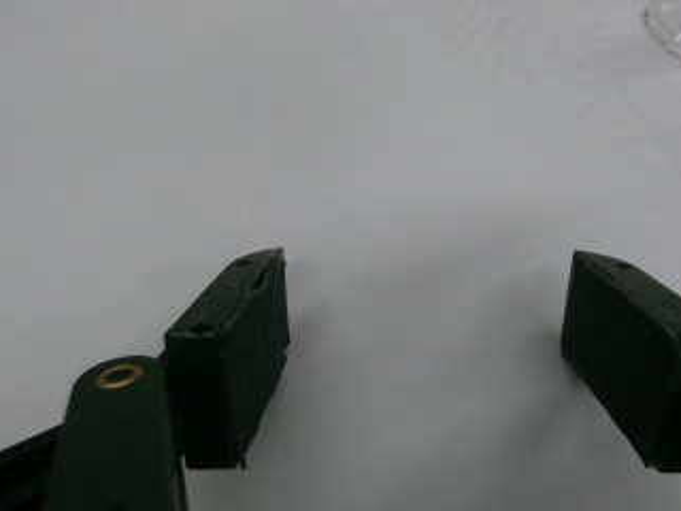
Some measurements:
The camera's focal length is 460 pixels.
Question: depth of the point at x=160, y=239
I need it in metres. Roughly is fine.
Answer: 0.13 metres

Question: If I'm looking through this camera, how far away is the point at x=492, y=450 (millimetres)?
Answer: 94 millimetres

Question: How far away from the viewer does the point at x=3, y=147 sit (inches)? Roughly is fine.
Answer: 6 inches

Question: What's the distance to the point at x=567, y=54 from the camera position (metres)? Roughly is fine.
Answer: 0.15 metres

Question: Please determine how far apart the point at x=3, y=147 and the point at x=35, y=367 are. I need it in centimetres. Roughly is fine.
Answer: 8 centimetres

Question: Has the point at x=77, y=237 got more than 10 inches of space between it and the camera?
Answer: No

